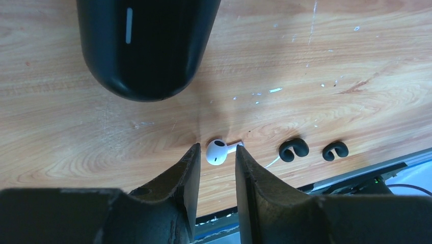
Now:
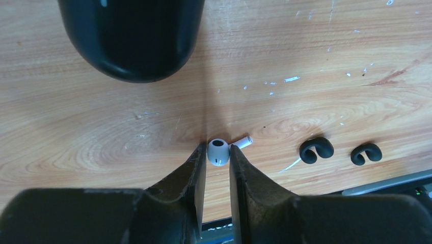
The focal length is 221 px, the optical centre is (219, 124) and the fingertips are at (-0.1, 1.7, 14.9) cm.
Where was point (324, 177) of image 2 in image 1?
[299, 172]
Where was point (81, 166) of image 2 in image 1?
[74, 174]
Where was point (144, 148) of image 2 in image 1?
[138, 154]
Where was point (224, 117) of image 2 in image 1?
[215, 124]
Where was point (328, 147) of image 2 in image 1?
[304, 147]
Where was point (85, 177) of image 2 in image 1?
[77, 184]
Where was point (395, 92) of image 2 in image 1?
[359, 99]
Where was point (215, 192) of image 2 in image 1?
[201, 191]
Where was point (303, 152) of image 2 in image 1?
[282, 152]
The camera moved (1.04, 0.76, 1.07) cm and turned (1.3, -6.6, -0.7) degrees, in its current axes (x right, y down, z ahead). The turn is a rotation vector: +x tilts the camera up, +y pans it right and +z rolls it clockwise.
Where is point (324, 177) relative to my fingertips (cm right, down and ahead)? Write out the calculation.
In image 1: (299, 172)
Lens distortion: small
Corrected for the turn = (299, 172) rotated by (-1.3, 6.6, 0.7) degrees = (329, 181)
Parallax in x = 329 - 324 = 5 px, too small to triangulate
Estimated depth ≈ 25.3 cm
Right of the camera ≈ 12.1 cm
Down from the camera ≈ 6.2 cm
Offset = (right, down, depth) - fingertips = (12.1, 6.2, 25.3) - (-0.1, 1.7, 14.9) = (12.2, 4.5, 10.4) cm
If I closed now, would that point be between the fingertips? no
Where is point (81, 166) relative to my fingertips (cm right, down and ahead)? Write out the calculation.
In image 1: (74, 174)
Lens distortion: small
Corrected for the turn = (74, 174) rotated by (-1.3, 6.6, 0.7) degrees = (107, 174)
Parallax in x = 107 - 81 = 26 px
Pixels from centre = 107 - 219 = -112 px
Depth = (focal length · move right - pixels from centre · move ahead) / parallax = (221 · 1.04 - (-112) · 1.07) / 26 = (229.84 - (-119.84)) / 26 = 349.68 / 26 = 13.4 cm
Right of the camera ≈ -8.5 cm
Down from the camera ≈ 2.7 cm
Offset = (right, down, depth) - fingertips = (-8.5, 2.7, 13.4) - (-0.1, 1.7, 14.9) = (-8.4, 1.0, -1.5) cm
If I closed now, would that point be between the fingertips? no
